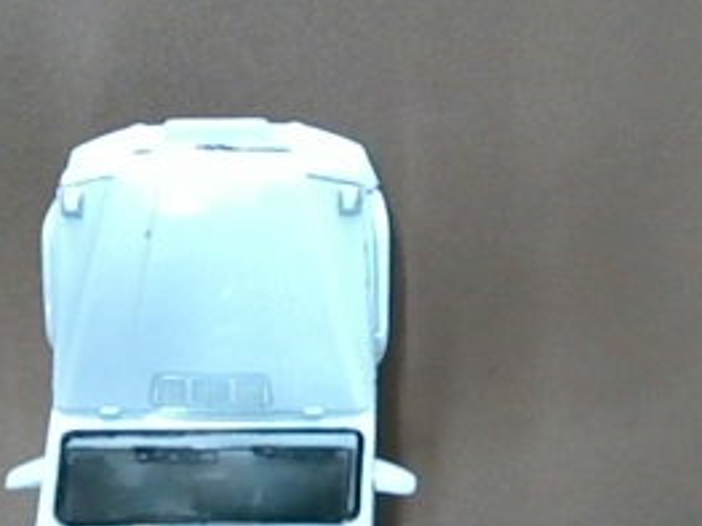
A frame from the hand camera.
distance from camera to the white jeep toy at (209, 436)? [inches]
It's roughly 5.6 in from the lens.
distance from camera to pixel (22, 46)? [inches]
It's roughly 6.6 in from the lens.
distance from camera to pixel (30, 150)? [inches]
It's roughly 6.7 in from the lens.
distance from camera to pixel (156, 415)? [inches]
It's roughly 5.7 in from the lens.
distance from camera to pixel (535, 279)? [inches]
It's roughly 7.0 in from the lens.
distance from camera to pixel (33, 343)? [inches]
It's roughly 6.9 in from the lens.
